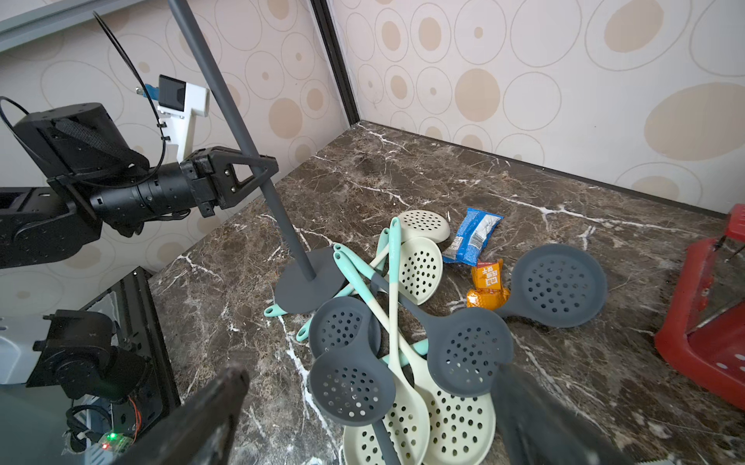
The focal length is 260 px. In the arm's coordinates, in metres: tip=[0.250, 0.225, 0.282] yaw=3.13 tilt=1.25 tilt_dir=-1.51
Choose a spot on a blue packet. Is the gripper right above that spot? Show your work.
Blue packet: pixel (479, 223)
Where the gripper would land: (429, 463)
Error right in the picture ≈ 0.130 m
Error up in the picture ≈ 0.288 m
Picture right, in the arm's axes = (cos(yaw), sin(yaw)) = (cos(3.13), sin(3.13)) = (-1.000, 0.012)
Picture up, in the arm's axes = (-sin(yaw), cos(yaw)) = (-0.012, -1.000)
Move = error right × picture right + error up × picture up = 0.130 × (-1.000, 0.012) + 0.288 × (-0.012, -1.000) = (-0.133, -0.286) m
Goal = tip + move = (0.250, 0.225) + (-0.133, -0.286) = (0.117, -0.061) m
Length of the move = √((-0.133)² + (-0.286)²) = 0.315 m
Lined up (within 0.02 m)? 0.315 ≥ 0.02, so no
